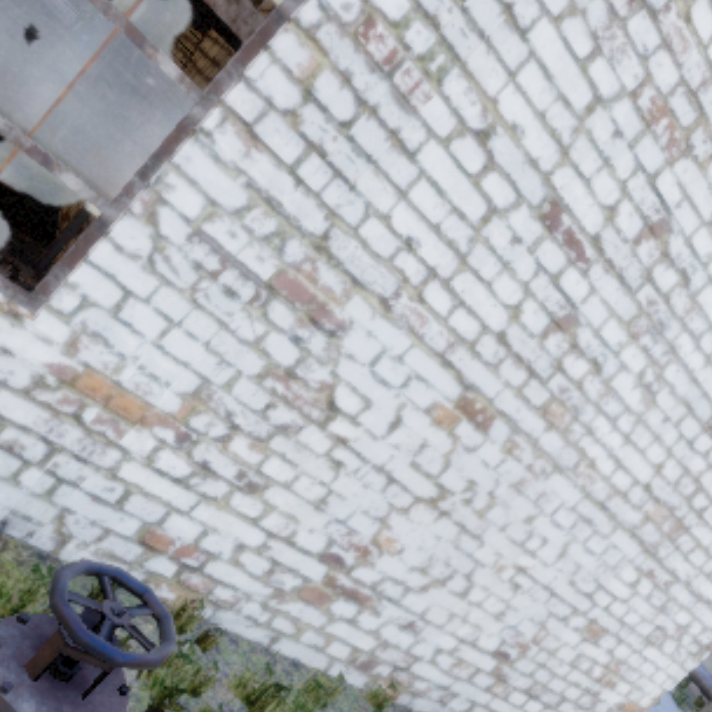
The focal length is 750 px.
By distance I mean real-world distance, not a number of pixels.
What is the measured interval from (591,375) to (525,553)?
239 cm

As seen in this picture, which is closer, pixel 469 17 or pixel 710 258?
pixel 469 17

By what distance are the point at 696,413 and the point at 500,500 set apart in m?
2.63

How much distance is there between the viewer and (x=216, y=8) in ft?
22.4

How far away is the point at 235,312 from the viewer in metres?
6.54

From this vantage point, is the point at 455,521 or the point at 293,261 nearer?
the point at 293,261

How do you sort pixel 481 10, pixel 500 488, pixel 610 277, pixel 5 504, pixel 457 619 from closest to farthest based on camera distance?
pixel 481 10 → pixel 5 504 → pixel 610 277 → pixel 500 488 → pixel 457 619

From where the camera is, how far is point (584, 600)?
934 cm

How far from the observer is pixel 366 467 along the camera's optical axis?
7.53m

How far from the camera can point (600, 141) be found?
6758 mm

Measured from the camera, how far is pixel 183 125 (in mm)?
6037

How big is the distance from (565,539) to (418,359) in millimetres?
3353

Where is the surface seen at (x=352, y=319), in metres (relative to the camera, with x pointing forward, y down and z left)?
(6.84, -0.28, -0.01)

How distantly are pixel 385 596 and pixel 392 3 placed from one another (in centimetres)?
582

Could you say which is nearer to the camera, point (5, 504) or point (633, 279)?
point (5, 504)

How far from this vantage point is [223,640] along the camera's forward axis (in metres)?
7.72

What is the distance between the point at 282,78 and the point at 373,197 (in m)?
1.11

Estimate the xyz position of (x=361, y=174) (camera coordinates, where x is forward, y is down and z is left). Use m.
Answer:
(6.35, -1.41, -0.10)

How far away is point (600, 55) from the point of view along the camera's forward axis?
645 centimetres

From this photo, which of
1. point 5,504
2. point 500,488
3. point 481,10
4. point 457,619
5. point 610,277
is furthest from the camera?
point 457,619

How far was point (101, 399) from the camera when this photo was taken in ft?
21.5

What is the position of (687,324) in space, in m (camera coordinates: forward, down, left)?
(7.86, -0.33, -3.63)

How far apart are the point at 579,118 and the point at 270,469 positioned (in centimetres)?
422
